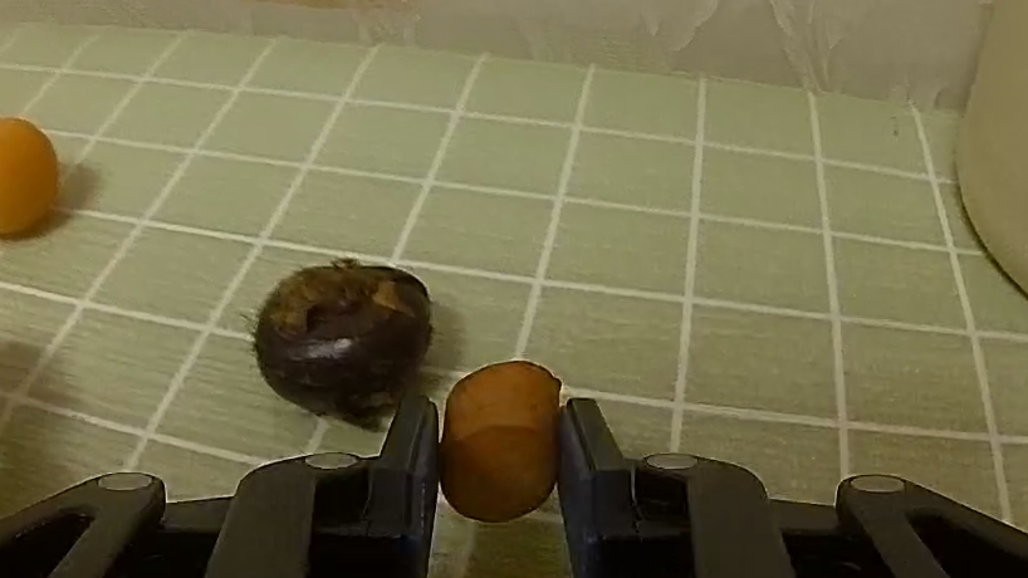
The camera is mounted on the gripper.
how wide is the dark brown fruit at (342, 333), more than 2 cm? Yep
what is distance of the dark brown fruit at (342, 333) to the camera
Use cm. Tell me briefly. 19.3 cm from the camera.
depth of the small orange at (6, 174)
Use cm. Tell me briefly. Somewhere near 23.6 cm.
